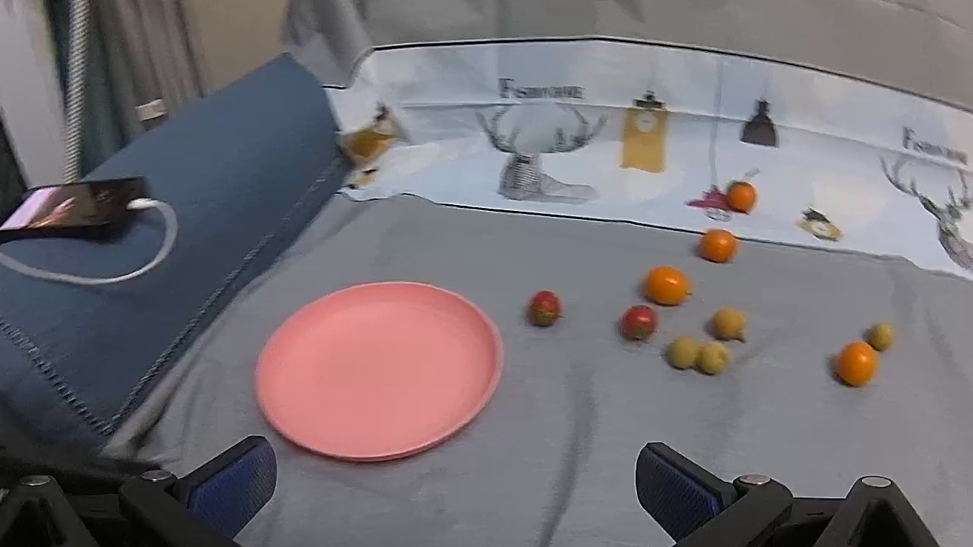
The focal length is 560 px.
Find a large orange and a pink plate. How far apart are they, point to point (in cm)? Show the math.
Large orange: pixel (666, 283), depth ≈ 49.3 cm
Pink plate: pixel (378, 371), depth ≈ 45.5 cm
Offset in the image plane ≈ 27.1 cm
Depth offset = 49.3 - 45.5 = 3.8 cm
Total distance = sqrt(offset in the image plane^2 + depth offset^2) = sqrt(27.1^2 + 3.8^2) = 27.4 cm
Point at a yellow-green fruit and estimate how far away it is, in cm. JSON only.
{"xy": [682, 354], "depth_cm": 43.3}
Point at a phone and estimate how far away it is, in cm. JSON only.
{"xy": [86, 210], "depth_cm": 38.6}
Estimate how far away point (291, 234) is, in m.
0.631
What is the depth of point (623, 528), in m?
0.326
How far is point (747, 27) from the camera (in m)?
0.588
